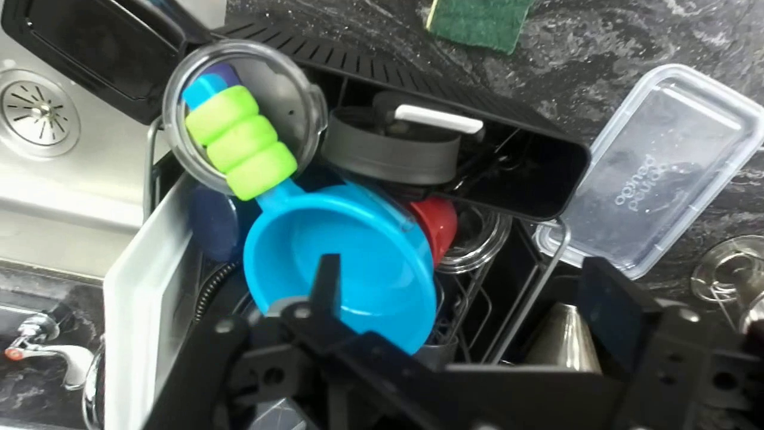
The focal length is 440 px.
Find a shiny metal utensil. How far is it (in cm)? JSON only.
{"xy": [563, 344], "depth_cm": 47.9}
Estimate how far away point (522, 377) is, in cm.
9.3
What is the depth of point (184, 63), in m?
0.240
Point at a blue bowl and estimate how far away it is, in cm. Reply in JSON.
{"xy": [388, 269], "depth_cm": 27.6}
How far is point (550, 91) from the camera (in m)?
0.413
